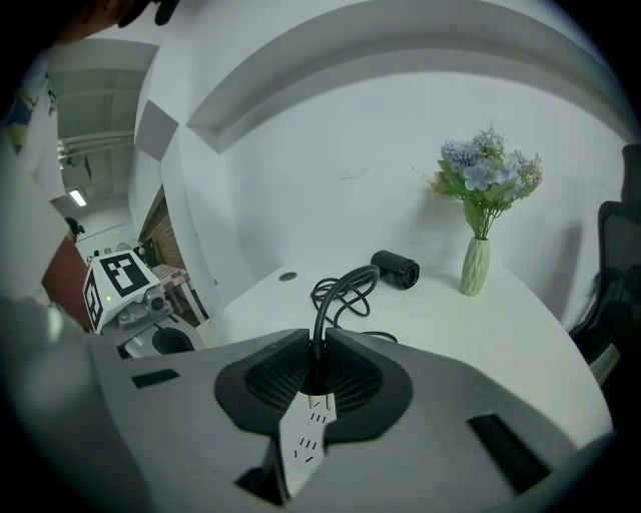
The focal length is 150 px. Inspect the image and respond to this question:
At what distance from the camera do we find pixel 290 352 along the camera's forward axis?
0.083 meters

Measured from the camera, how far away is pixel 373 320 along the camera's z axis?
0.907ft

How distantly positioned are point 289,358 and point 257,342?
22 millimetres

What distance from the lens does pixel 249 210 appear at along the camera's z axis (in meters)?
0.620

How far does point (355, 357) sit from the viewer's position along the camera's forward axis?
74mm

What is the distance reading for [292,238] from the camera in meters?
0.575

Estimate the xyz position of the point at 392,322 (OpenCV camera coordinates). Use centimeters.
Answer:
(13.5, 13.1, 26.0)

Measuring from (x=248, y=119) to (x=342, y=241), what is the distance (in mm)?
632

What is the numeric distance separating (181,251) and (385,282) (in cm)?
106.6

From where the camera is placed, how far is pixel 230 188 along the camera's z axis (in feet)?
2.057

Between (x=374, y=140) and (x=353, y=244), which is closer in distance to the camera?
(x=374, y=140)

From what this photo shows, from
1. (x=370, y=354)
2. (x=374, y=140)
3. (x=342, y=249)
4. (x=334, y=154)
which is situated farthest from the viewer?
(x=342, y=249)

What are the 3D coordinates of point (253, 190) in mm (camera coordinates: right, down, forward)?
(-281, -262, 575)

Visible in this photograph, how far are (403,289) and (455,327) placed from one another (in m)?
0.149

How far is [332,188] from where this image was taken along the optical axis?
0.451 m

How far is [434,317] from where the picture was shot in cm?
24.0

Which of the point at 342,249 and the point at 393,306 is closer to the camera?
the point at 393,306

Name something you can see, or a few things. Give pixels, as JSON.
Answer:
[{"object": "cord", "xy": [335, 291]}, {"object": "white power strip", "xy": [305, 436]}]
